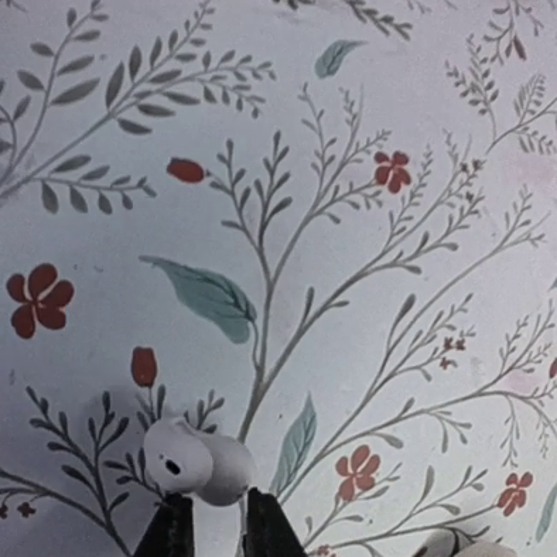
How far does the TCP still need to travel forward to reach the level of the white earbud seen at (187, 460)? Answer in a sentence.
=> The remaining forward travel before the fingers are even with the white earbud seen at (187, 460) is 7 millimeters.
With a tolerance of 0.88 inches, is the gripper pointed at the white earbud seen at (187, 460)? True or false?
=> True.
